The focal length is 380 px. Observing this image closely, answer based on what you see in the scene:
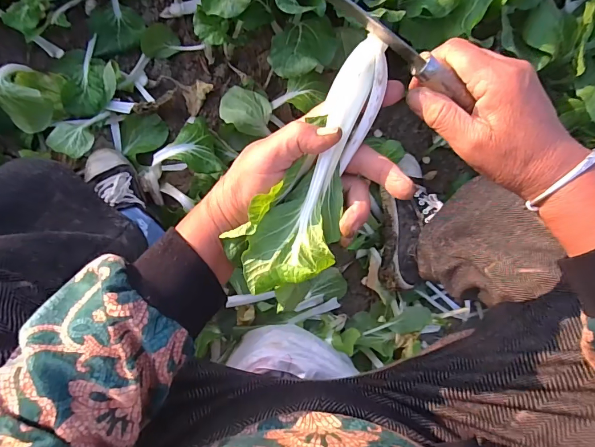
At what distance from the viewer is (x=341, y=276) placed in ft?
2.245

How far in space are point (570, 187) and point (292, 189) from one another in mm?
185

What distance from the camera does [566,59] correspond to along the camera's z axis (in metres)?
0.603

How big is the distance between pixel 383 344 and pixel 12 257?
57.3 centimetres

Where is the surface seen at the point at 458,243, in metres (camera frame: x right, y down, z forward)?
(0.246, 0.030, 0.580)

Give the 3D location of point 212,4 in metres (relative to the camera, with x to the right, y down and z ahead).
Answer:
(-0.115, -0.297, 0.514)

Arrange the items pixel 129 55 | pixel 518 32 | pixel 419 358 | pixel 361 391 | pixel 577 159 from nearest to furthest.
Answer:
pixel 577 159
pixel 361 391
pixel 419 358
pixel 518 32
pixel 129 55

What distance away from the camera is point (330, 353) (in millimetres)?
555

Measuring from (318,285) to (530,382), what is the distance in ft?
1.284

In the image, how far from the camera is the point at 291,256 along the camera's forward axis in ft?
0.878

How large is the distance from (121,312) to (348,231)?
0.515 ft

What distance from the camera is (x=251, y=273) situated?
0.893 ft

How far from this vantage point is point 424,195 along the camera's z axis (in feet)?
2.141

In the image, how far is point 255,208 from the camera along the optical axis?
25.8 centimetres

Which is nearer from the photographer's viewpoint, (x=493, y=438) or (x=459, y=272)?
(x=493, y=438)

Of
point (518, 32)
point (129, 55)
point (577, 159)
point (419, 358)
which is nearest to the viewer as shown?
point (577, 159)

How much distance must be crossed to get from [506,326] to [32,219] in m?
0.529

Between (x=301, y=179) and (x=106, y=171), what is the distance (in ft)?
1.495

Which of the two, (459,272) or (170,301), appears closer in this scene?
(170,301)

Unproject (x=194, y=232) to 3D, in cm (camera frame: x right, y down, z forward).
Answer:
(-7.6, 0.6, 27.8)

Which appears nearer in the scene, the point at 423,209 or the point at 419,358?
the point at 419,358

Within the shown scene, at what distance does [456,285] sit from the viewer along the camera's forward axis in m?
0.563

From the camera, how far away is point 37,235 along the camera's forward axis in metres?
0.392
